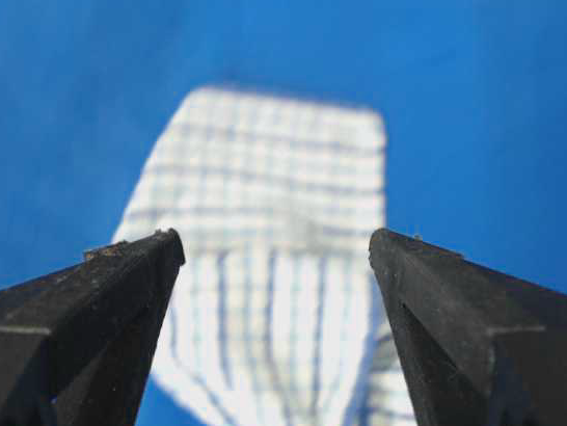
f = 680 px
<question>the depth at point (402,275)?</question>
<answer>0.131 m</answer>
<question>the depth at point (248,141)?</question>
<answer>0.413 m</answer>
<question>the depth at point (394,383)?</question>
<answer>0.357 m</answer>
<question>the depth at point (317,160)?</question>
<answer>0.409 m</answer>
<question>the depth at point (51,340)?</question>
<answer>0.085 m</answer>
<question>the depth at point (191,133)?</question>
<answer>0.414 m</answer>
